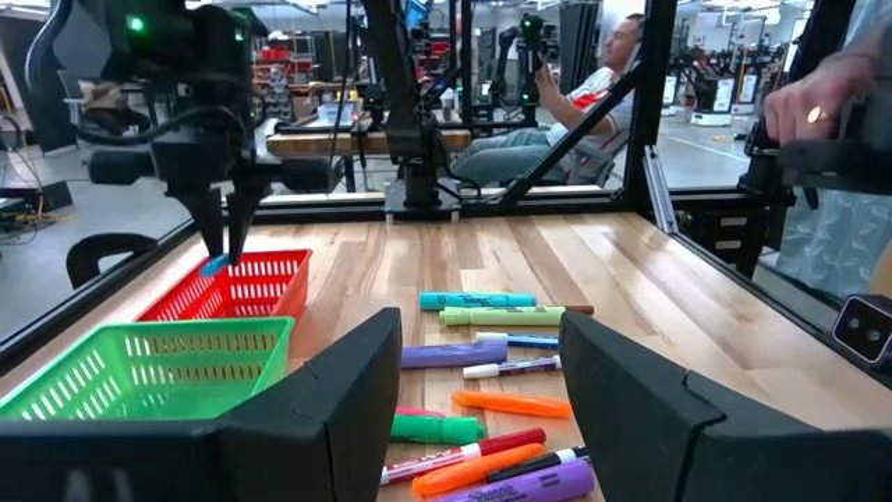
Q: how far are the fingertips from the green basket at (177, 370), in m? Looks like 0.343 m.
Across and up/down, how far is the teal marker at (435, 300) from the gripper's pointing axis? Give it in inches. To center the teal marker at (435, 300) on the tool axis, the gripper moves 1.0 in left and 5.9 in down.
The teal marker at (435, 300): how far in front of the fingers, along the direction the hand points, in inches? Still 13.1 in.
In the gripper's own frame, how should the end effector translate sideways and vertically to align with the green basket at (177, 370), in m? The sideways and vertical offset from the gripper's axis to the green basket at (177, 370) is 0.227 m left and 0.152 m down.
